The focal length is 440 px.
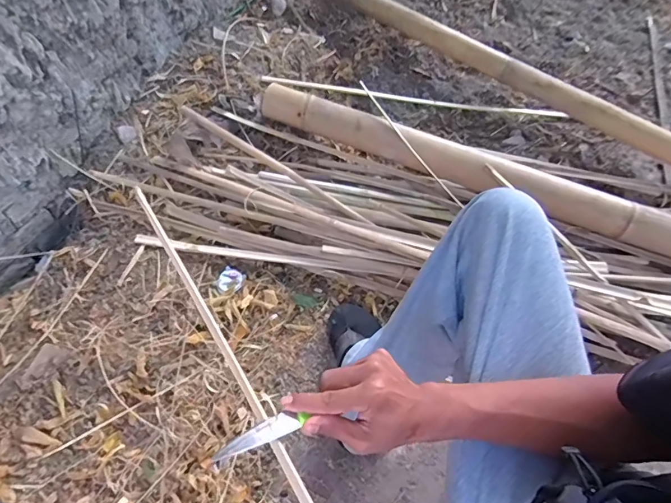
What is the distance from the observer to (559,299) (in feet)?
1.673

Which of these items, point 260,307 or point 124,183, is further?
point 124,183

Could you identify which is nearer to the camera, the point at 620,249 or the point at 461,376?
the point at 461,376

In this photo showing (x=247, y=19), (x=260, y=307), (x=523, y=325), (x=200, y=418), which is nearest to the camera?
(x=523, y=325)

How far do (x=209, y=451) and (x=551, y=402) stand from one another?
0.554 meters

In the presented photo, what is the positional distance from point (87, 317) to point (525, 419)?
729 mm

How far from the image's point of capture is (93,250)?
2.859 feet

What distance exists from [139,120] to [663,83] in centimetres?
147.6

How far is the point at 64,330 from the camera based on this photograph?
0.780 metres

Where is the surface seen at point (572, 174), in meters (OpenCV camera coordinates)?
(0.578, -0.188, 1.060)

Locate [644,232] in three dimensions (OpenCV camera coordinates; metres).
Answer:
(0.645, -0.039, 0.903)

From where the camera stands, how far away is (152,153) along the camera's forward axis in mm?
972

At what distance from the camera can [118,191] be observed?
93.2 centimetres

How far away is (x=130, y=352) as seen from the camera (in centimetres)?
77.9

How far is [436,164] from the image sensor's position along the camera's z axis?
96.6cm

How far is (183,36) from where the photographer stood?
109.2cm

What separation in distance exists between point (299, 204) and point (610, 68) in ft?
3.564

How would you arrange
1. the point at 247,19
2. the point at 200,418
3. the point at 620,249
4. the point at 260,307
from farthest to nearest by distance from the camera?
the point at 247,19, the point at 620,249, the point at 260,307, the point at 200,418

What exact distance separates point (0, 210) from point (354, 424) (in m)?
0.815

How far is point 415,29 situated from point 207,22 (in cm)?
55.6

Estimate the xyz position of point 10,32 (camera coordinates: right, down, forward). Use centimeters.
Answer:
(-52.7, -35.6, 72.7)

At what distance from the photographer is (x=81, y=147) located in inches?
37.47

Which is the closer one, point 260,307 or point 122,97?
point 260,307
